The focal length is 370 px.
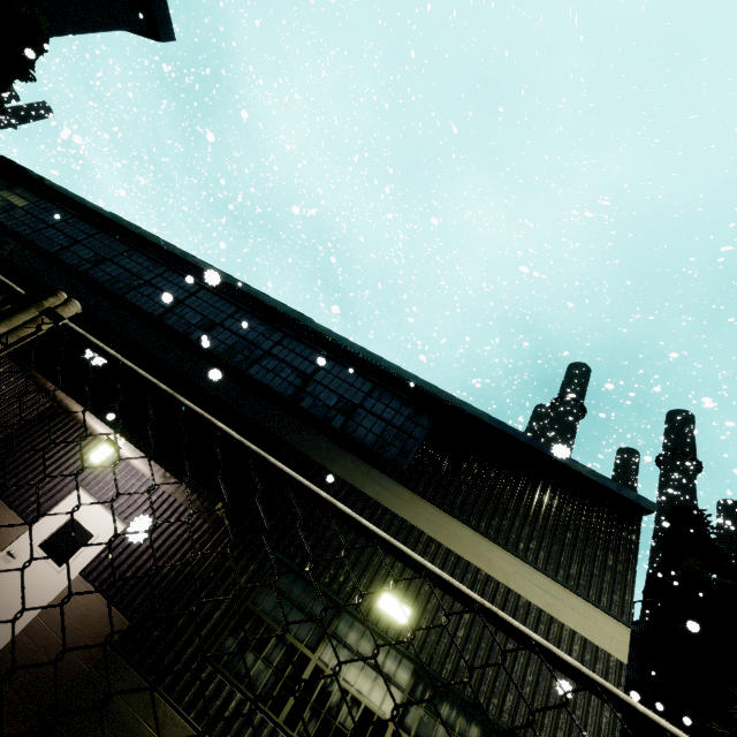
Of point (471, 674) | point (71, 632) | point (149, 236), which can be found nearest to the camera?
point (471, 674)

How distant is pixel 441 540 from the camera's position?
19.5 ft

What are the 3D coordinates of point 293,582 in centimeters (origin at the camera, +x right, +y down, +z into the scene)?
(-112, 318, 548)

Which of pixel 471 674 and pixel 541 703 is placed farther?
pixel 541 703

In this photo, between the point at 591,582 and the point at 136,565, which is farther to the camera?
the point at 136,565

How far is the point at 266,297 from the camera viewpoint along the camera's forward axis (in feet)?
29.2

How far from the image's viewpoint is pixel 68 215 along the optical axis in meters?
10.6

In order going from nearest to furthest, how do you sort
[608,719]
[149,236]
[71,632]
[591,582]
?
1. [608,719]
2. [591,582]
3. [71,632]
4. [149,236]

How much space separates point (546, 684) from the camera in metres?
4.93

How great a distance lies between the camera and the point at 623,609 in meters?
5.59

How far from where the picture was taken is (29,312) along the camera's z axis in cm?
141

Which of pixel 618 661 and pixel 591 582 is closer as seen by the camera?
pixel 618 661

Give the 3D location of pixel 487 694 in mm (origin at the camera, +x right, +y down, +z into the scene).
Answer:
(1550, 4246, 4793)

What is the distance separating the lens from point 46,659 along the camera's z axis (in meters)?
6.03

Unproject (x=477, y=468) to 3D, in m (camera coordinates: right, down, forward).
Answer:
(2.02, 1.84, 6.82)

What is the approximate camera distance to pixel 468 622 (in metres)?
5.28

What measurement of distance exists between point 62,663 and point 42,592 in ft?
4.34

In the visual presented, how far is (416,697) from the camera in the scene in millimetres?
4816

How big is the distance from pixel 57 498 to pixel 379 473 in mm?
6735

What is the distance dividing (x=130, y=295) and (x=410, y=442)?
7.50m

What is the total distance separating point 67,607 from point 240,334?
586 centimetres

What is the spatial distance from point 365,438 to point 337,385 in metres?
1.37

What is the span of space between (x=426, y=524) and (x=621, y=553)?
328 cm
